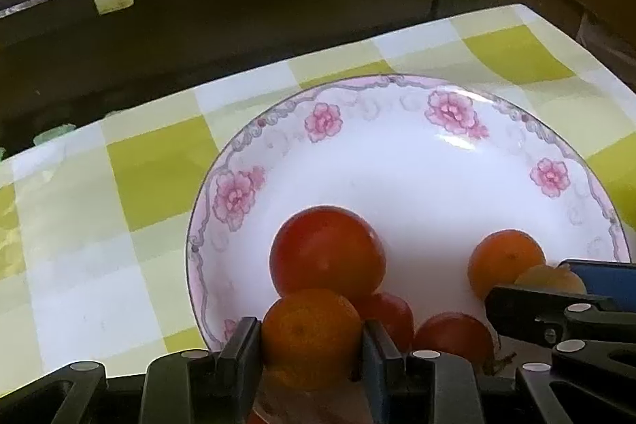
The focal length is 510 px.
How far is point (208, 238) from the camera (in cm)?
19.8
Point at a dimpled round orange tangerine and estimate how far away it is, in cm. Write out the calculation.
Pixel: (311, 337)
Endpoints: (312, 289), (312, 390)
Apparent size = 390 - 289 = 101 px
Real size ≈ 3.0 cm
Distance from the camera = focal length × real size / apparent size = 510 × 3.0 / 101 = 15.1 cm
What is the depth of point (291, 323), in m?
0.14
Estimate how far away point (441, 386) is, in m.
0.09
